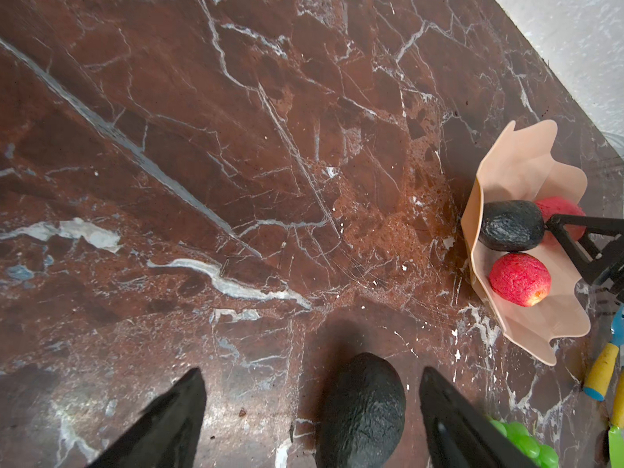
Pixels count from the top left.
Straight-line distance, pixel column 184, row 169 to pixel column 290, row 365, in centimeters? Roughly 16.4 centimeters
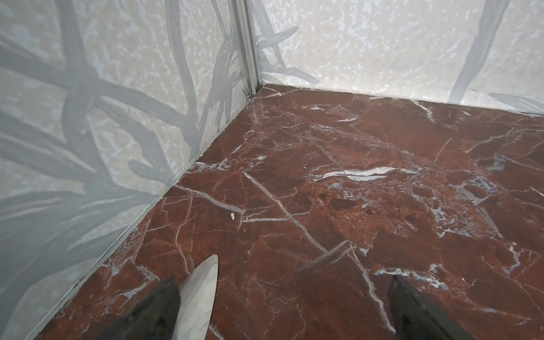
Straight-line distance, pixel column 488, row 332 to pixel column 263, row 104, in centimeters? Roughly 37.3 centimeters
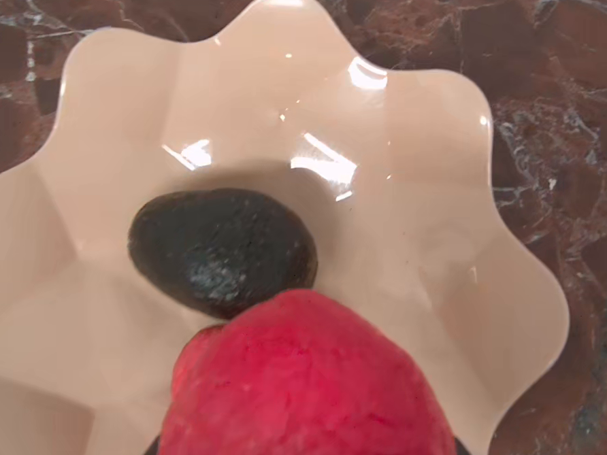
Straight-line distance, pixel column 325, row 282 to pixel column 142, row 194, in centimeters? Roughly 10.6 centimeters
